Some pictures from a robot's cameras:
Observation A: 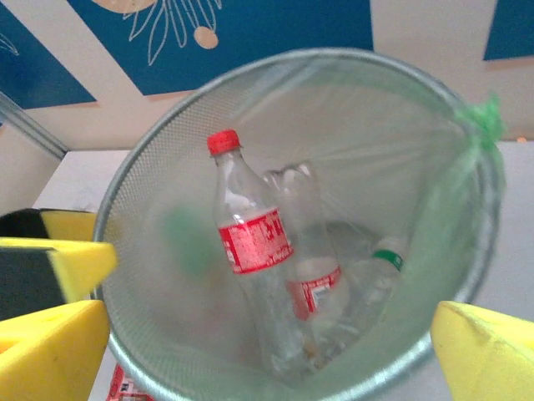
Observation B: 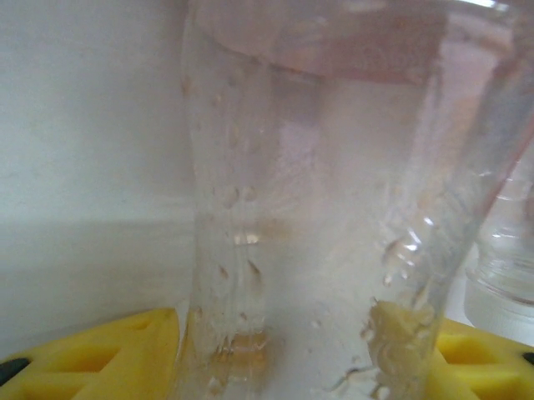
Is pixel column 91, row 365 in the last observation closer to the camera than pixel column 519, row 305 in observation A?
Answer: Yep.
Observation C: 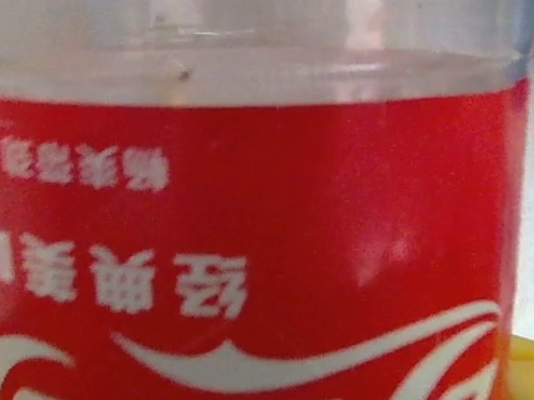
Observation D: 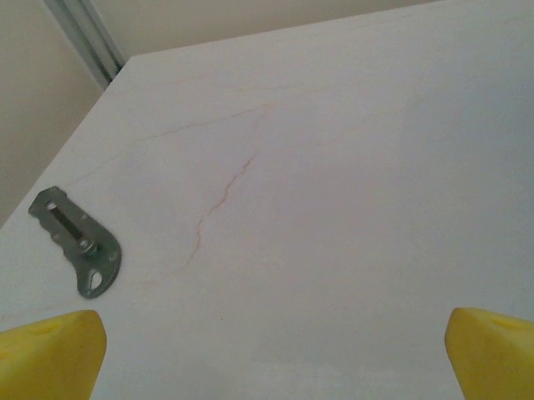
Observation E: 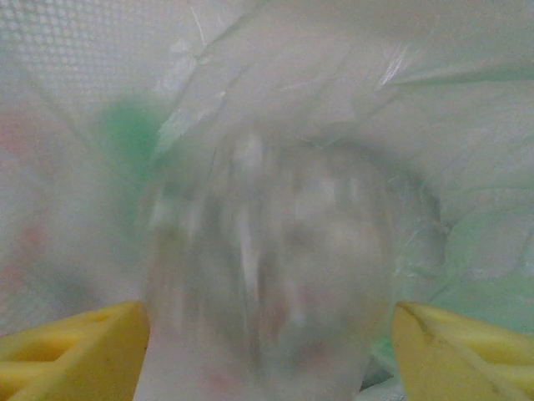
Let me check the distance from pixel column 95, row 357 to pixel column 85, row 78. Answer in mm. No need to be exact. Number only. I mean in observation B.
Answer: 63
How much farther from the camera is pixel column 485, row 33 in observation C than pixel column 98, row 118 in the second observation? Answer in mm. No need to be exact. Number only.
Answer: 33
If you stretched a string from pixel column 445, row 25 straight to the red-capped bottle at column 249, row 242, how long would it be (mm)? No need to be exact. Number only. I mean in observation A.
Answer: 331
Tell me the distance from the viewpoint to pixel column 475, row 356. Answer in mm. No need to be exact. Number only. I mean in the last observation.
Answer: 63
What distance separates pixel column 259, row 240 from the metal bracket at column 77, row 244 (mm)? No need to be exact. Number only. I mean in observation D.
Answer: 131
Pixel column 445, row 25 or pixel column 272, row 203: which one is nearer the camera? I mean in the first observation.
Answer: pixel column 272, row 203
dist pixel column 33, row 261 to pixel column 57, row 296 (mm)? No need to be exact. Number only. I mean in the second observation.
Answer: 11
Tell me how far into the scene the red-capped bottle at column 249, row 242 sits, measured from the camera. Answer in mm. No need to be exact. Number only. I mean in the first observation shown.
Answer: 287
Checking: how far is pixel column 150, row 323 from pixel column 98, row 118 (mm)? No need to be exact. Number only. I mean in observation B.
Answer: 51
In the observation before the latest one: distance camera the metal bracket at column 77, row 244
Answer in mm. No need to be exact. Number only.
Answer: 235
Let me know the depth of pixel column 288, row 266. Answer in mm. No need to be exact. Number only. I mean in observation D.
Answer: 191
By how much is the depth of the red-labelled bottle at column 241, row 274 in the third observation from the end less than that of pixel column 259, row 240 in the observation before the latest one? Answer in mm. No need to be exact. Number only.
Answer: 159
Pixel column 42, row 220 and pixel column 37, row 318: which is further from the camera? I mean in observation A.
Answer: pixel column 42, row 220
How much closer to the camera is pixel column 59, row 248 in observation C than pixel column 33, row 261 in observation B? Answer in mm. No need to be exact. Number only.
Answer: 31
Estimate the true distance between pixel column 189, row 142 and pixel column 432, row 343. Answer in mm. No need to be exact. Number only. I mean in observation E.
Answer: 309
